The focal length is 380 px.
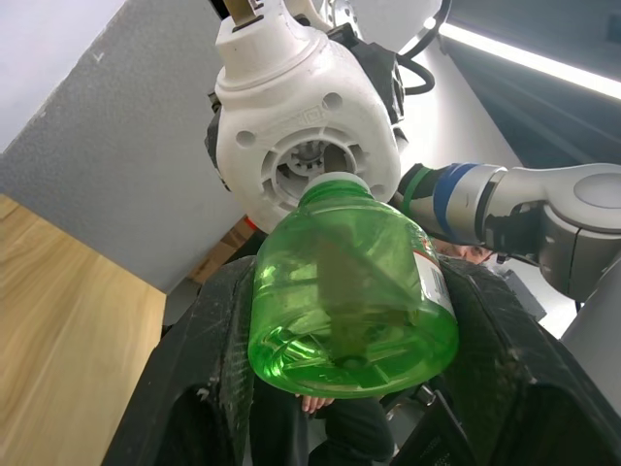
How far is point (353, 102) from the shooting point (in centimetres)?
10.3

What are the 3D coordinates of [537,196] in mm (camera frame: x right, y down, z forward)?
(161, -21, 268)

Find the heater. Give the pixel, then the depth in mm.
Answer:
(305, 136), 108 mm

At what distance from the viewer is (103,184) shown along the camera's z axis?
28.09 inches

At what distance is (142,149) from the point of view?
71.6 centimetres

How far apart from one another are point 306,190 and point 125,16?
2.029ft

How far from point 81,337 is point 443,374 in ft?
1.232

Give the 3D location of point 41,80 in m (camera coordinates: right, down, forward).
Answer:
(-0.366, -0.200, 0.524)

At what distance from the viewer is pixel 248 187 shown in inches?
4.61

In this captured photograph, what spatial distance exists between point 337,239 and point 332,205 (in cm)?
1.1

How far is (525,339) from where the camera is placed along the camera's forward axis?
6.2 centimetres

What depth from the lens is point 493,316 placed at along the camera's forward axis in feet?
0.220

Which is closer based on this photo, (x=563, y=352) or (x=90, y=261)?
(x=563, y=352)

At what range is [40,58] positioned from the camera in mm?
477

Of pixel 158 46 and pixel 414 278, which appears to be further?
pixel 158 46

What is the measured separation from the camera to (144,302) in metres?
0.485

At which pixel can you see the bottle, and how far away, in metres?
(349, 291), 0.070 metres

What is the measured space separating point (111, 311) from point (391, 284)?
430 millimetres

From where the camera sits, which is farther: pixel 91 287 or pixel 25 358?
pixel 91 287
